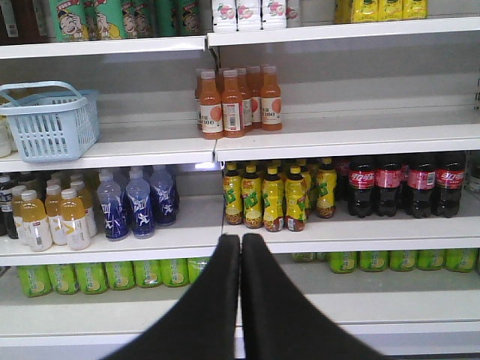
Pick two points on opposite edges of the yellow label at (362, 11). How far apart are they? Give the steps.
True size ≈ 6.3 cm
Endpoints: (352, 11), (377, 11)
Apparent size = 377 - 352 = 25 px
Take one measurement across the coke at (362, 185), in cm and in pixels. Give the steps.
True size ≈ 7.5 cm
Endpoints: (349, 185), (374, 186)
Apparent size = sqrt((374 - 349)^2 + (186 - 185)^2) = 25 px
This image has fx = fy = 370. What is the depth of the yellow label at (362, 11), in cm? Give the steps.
Distance = focal length * true size / apparent size = 370 * 6.3 / 25 = 93.2 cm
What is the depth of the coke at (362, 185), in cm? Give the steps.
Distance = focal length * true size / apparent size = 370 * 7.5 / 25 = 111.0 cm
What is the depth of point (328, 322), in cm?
7.1
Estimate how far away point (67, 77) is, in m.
1.29
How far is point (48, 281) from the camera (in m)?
1.32
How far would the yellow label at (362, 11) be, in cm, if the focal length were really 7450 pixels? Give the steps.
Distance = focal length * true size / apparent size = 7450 * 6.3 / 25 = 1877.4 cm
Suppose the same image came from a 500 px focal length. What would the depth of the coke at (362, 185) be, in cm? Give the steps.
Distance = focal length * true size / apparent size = 500 * 7.5 / 25 = 150.0 cm
